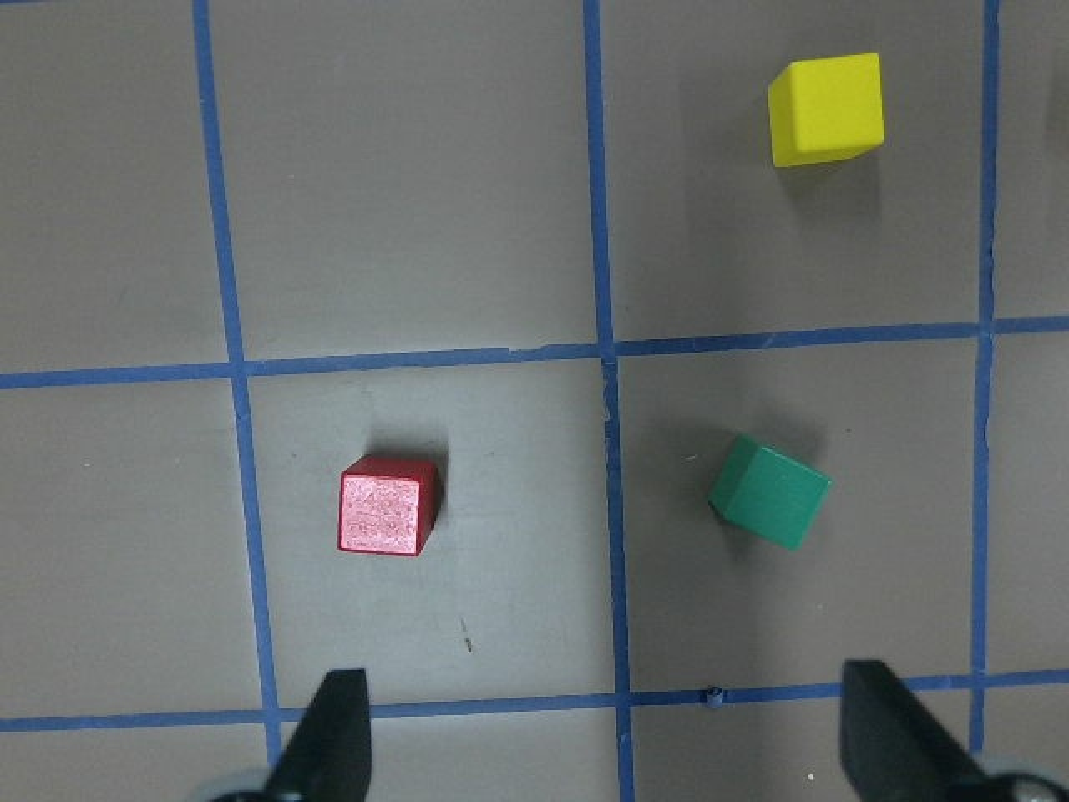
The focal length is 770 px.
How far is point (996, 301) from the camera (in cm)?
49.8
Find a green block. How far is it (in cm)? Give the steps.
Location: (765, 493)
Endpoints: (722, 470), (815, 517)
Span in the image = sqrt((815 - 722)^2 + (517 - 470)^2) = 104 px
Real span: about 6.1 cm
Depth = focal length * real span / span in the image = 770 * 6.1 / 104 = 45.2 cm
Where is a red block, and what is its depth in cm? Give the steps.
Location: (388, 510)
Endpoints: (384, 554), (390, 459)
Span in the image = sqrt((390 - 384)^2 + (554 - 459)^2) = 95 px
Real span: about 6.1 cm
Depth = focal length * real span / span in the image = 770 * 6.1 / 95 = 49.4 cm
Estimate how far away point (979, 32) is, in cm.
47.9
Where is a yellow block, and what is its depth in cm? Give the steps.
Location: (825, 101)
Endpoints: (770, 116), (881, 104)
Span in the image = sqrt((881 - 770)^2 + (116 - 104)^2) = 112 px
Real span: about 6.3 cm
Depth = focal length * real span / span in the image = 770 * 6.3 / 112 = 43.3 cm
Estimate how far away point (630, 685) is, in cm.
53.4
